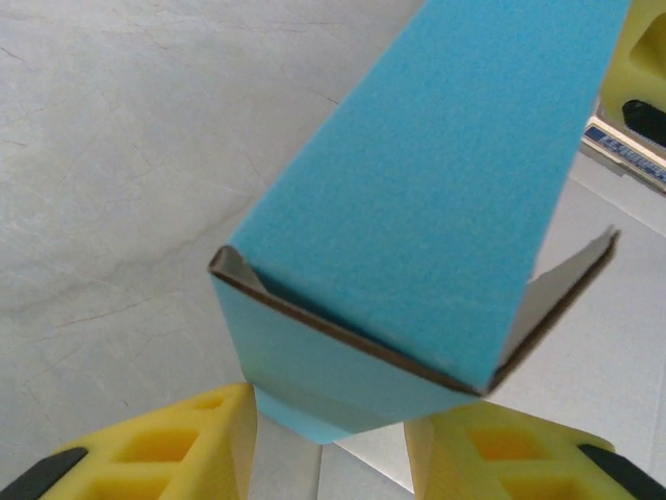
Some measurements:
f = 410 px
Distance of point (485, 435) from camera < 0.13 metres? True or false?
true

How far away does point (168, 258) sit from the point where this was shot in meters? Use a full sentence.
Point (168, 258) appears at a camera distance of 0.166 metres.

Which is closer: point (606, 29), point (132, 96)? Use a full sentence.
Of point (606, 29) and point (132, 96), the one in front from the camera's view is point (606, 29).

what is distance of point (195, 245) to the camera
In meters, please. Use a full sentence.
Point (195, 245) lies at roughly 0.170 metres from the camera.

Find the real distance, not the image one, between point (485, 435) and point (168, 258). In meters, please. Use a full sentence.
The actual distance between point (485, 435) and point (168, 258) is close to 0.135 metres.

